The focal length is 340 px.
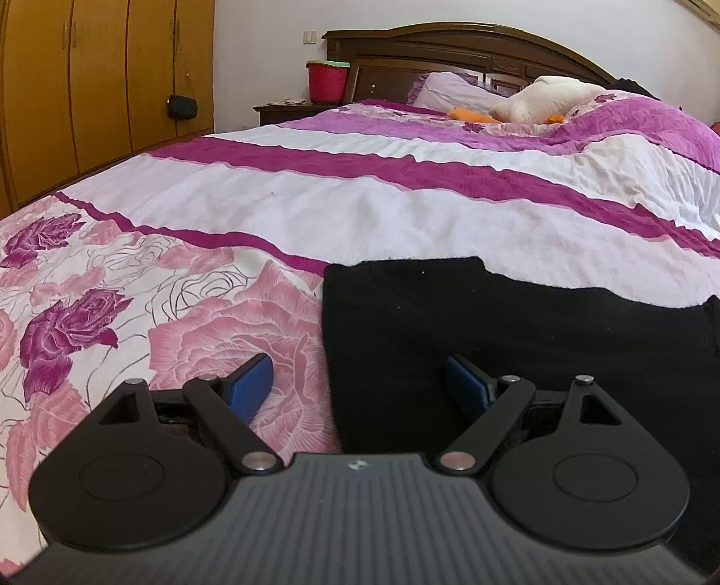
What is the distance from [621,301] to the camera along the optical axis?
0.186m

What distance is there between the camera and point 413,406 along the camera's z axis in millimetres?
118

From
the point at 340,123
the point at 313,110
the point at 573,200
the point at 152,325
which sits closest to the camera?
the point at 152,325

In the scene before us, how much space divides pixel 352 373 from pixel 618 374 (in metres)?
0.140

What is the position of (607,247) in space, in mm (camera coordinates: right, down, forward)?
(242, -34, 262)

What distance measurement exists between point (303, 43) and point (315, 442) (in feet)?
7.583

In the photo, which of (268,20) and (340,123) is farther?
(268,20)

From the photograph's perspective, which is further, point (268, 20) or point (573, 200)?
point (268, 20)

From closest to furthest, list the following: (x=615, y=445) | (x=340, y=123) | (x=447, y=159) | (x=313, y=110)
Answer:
(x=615, y=445)
(x=447, y=159)
(x=340, y=123)
(x=313, y=110)

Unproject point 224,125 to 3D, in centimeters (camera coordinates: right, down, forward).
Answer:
(-101.3, -117.5, 218.9)

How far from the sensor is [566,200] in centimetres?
39.4

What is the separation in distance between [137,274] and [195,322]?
0.085 meters

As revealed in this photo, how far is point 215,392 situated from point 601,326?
0.676ft

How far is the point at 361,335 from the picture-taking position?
148 millimetres

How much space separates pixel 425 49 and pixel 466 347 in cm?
198.4

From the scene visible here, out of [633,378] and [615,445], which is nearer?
[615,445]

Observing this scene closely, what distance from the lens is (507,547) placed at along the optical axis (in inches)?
1.40

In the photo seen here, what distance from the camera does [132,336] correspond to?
13.7cm

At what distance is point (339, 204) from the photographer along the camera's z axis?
0.990ft

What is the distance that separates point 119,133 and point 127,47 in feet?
1.739

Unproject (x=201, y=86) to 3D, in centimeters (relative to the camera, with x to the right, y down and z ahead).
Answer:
(-112.4, -139.6, 190.7)

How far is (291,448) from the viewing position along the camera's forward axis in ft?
0.353

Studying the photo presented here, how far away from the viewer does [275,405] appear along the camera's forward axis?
0.404 feet
